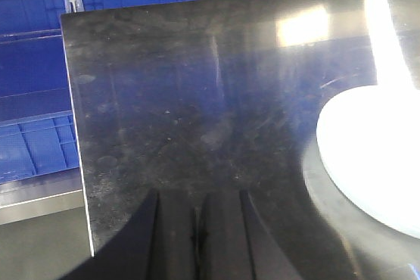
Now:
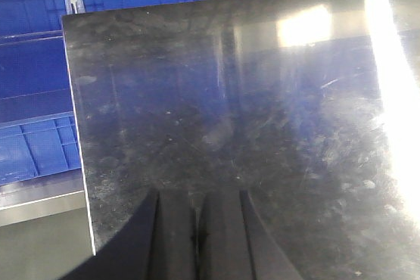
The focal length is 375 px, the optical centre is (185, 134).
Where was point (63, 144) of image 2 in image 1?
[61, 143]
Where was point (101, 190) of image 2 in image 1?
[99, 189]
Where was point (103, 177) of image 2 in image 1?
[101, 176]
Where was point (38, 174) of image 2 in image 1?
[37, 173]
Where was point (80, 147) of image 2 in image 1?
[79, 146]
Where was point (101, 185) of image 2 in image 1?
[99, 185]
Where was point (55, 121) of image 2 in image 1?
[54, 120]
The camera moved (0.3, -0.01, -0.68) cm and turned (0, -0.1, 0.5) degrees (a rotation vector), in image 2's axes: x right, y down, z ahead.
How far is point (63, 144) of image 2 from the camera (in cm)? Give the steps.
Same point in image 1: (61, 143)
Lens distortion: small
With the camera's turn undone = (61, 143) rotated by (0, 0.1, -0.5) degrees = (62, 144)
Disparity in x = 62 - 63 = -1 px, too small to triangulate
Depth ~ 81.5 cm
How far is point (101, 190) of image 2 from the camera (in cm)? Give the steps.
Same point in image 1: (99, 189)
Lens distortion: small
With the camera's turn undone = (99, 189) rotated by (0, 0.1, -0.5) degrees = (100, 190)
Disparity in x = 100 - 101 = -1 px, too small to triangulate
Depth ~ 31.4 cm
